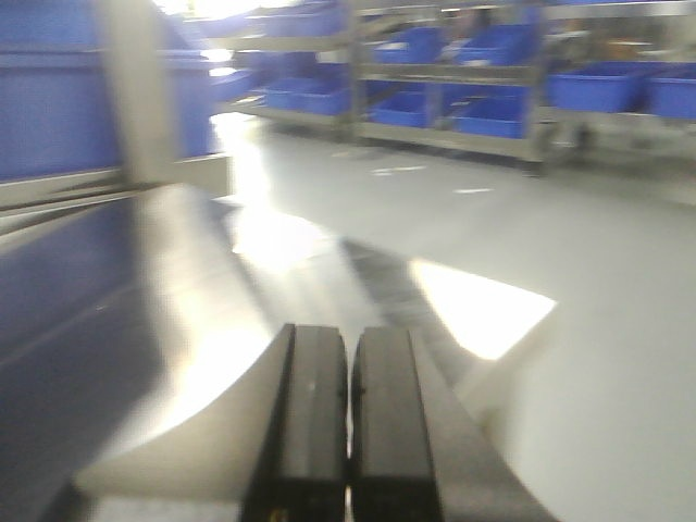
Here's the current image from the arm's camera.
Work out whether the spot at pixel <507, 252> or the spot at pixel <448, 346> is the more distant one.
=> The spot at pixel <507, 252>.
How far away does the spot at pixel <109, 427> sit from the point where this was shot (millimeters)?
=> 320mm.
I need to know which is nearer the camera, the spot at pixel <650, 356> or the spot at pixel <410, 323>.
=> The spot at pixel <410, 323>.
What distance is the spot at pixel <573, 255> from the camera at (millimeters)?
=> 1974mm.
